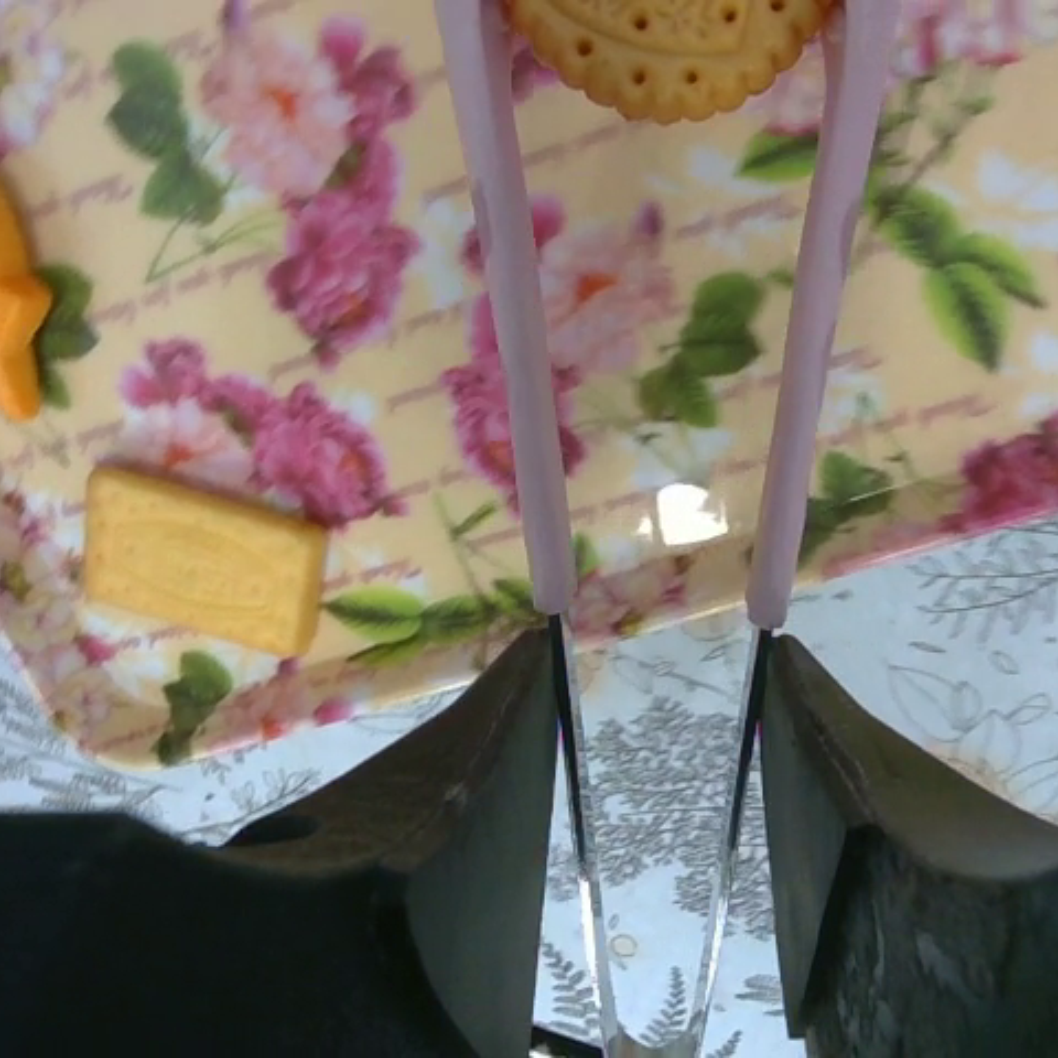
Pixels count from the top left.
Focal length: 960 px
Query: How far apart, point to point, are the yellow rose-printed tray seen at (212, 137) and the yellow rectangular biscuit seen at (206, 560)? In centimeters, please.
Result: 9 cm
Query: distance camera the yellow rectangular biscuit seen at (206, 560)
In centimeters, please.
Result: 22 cm
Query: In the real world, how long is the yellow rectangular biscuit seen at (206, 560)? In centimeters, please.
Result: 6 cm
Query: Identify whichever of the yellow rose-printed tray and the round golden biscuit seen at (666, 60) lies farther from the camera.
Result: the yellow rose-printed tray
